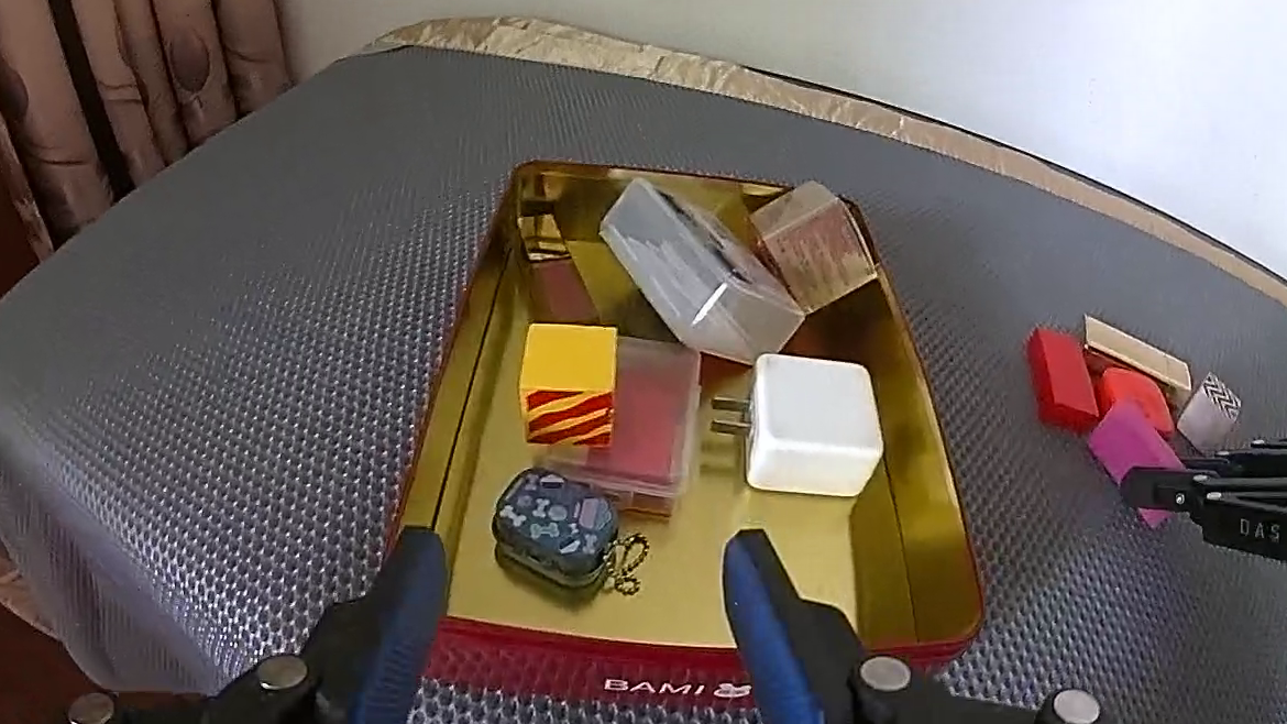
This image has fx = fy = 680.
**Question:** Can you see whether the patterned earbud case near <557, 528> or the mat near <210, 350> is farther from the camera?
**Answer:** mat

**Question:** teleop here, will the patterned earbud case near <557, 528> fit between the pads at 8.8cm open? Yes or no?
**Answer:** yes

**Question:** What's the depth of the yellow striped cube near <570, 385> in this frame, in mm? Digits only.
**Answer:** 228

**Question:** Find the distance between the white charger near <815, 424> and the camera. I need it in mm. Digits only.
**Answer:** 254

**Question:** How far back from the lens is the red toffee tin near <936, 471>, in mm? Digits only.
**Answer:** 223

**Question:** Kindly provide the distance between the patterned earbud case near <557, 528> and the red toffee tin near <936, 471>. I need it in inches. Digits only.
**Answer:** 5.5

